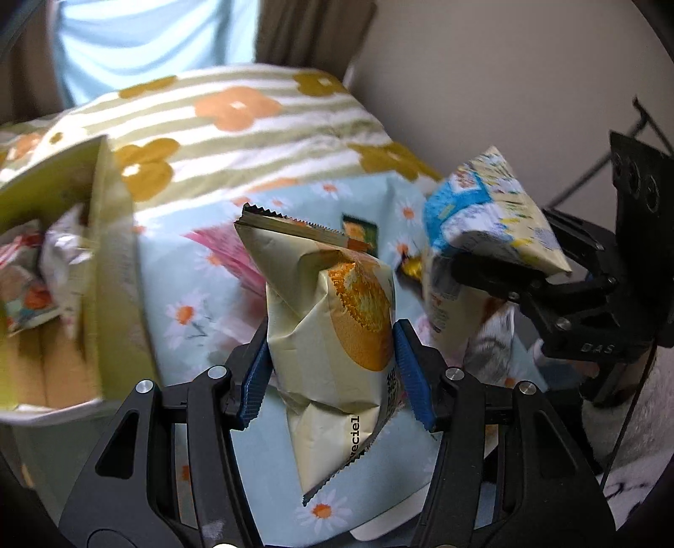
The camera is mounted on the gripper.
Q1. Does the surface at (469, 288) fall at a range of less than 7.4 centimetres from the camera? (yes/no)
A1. No.

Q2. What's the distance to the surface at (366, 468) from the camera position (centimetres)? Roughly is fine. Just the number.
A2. 21

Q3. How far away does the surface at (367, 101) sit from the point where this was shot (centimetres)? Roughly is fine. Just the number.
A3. 110

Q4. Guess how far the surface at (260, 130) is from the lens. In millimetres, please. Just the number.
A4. 715

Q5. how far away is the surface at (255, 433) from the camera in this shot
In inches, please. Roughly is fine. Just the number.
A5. 8

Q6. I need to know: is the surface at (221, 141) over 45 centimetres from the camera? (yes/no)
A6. Yes.

